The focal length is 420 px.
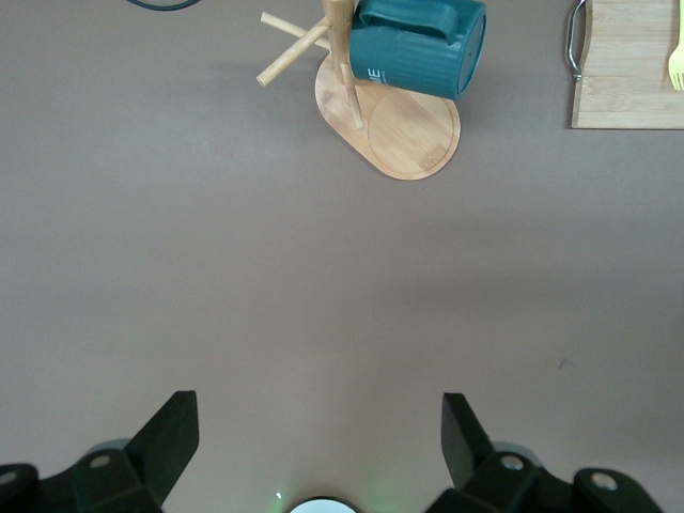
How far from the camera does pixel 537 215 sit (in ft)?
1.99

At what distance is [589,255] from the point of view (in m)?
0.62

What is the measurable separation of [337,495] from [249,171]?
21.94 inches

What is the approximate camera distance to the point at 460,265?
623 mm

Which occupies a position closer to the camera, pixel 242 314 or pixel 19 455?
pixel 242 314

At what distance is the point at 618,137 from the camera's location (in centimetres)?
58.2

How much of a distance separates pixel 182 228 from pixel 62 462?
0.47 metres

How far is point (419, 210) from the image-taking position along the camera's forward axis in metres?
0.61

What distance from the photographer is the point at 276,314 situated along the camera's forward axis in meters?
0.64

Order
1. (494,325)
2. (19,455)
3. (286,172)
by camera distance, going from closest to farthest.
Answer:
(286,172) < (494,325) < (19,455)

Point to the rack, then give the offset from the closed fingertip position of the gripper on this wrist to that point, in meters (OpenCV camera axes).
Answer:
(401, 134), offset (0.088, -0.239, 0.411)

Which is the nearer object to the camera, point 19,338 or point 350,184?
point 350,184

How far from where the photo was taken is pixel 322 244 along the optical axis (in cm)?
61.9

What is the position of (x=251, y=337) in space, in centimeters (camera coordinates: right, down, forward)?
(-14.7, 11.9, 65.0)

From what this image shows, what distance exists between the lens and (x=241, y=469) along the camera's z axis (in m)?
0.70

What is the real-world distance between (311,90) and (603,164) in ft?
1.41

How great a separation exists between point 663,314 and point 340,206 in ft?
1.72

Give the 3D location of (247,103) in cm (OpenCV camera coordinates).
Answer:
(-13.8, -22.2, 58.0)
